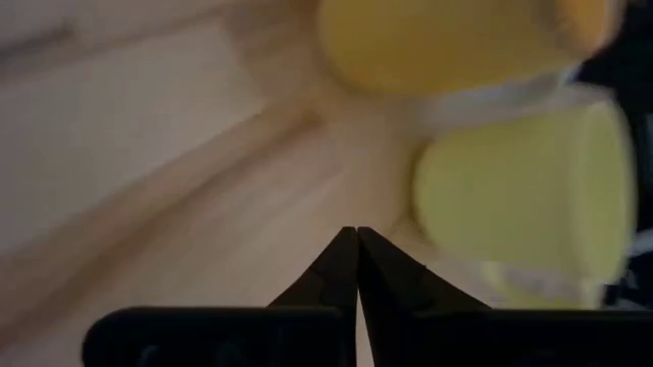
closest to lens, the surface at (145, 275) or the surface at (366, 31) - the surface at (145, 275)
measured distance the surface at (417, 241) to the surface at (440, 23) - 136 millimeters
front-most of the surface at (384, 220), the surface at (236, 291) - the surface at (236, 291)
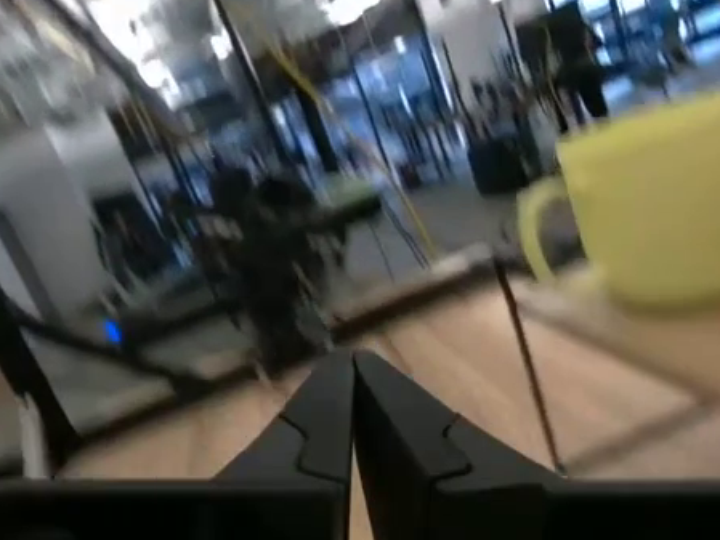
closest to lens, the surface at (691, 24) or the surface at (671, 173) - the surface at (671, 173)
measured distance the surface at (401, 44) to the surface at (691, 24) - 2251 millimeters
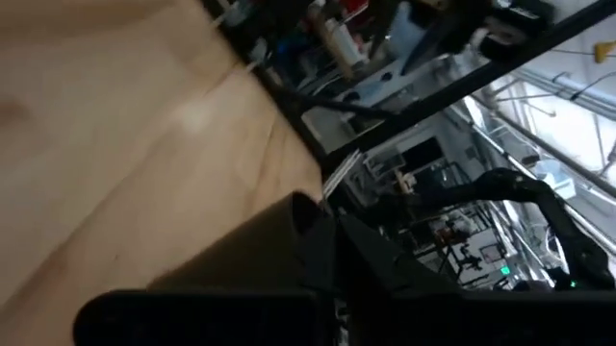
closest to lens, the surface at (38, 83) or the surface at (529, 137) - the surface at (38, 83)
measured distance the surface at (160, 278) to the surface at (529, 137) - 5248 millimeters
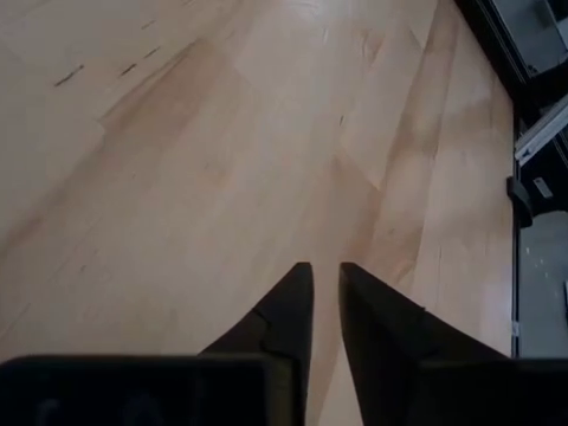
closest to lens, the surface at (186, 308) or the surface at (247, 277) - the surface at (186, 308)
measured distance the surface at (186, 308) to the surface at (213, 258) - 22 millimeters
